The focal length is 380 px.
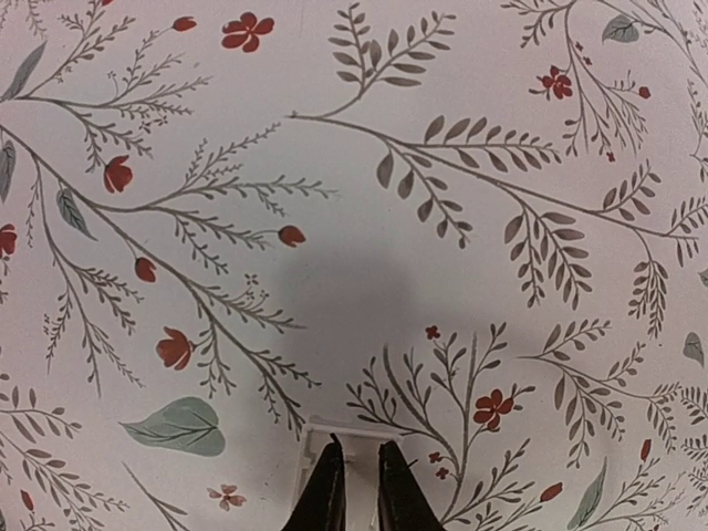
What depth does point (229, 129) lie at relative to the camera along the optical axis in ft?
0.33

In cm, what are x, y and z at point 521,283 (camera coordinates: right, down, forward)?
(5.0, 0.6, 10.7)

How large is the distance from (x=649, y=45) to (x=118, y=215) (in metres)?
0.23

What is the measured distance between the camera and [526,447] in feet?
0.35

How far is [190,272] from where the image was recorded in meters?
0.10

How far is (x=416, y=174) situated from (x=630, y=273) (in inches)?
3.43

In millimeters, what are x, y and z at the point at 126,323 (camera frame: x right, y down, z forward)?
(-67, 18, 96)

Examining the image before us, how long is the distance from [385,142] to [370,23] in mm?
43

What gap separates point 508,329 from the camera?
0.11 m

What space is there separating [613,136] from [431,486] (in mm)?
138

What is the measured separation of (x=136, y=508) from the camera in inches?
3.69

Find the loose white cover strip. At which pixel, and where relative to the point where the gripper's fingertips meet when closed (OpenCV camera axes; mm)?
[321, 434], offset (-11, -3, 7)

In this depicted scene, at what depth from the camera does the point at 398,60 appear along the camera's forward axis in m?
0.11

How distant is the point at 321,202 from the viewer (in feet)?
0.34

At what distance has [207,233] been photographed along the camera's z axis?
0.326 feet
